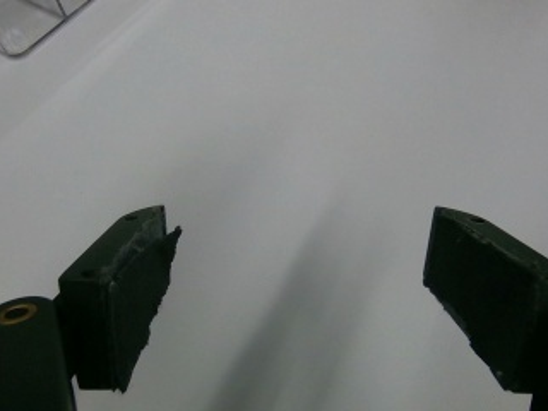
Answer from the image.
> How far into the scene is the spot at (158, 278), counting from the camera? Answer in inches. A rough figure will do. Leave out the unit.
3
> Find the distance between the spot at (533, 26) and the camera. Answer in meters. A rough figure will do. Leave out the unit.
0.26
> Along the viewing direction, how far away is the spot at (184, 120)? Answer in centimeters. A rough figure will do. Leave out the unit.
21
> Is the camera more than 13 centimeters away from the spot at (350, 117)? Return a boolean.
True
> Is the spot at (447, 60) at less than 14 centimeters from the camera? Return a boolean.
False
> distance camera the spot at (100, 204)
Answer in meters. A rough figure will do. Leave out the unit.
0.19
